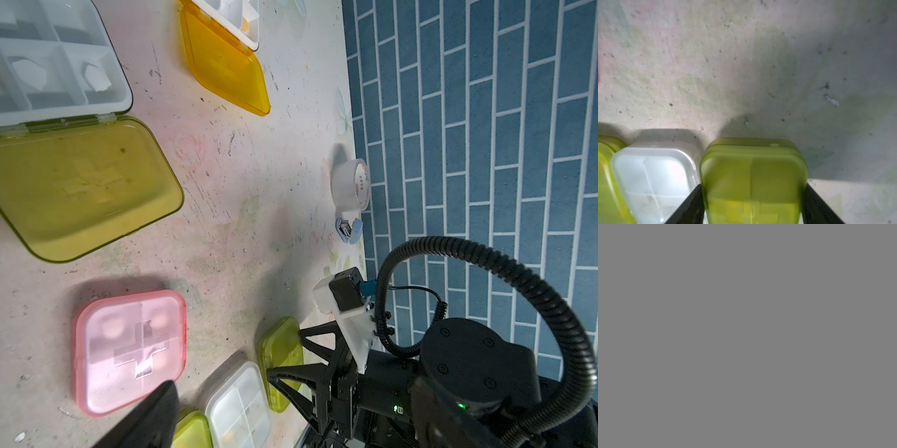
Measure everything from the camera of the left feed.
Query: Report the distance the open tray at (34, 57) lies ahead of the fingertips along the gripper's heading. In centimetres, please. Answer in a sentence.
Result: The axial distance from the jaws to the open tray at (34, 57) is 10.1 cm.
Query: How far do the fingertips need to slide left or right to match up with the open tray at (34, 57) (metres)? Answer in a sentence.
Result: The TCP must translate sideways to align with the open tray at (34, 57), by 0.140 m left.
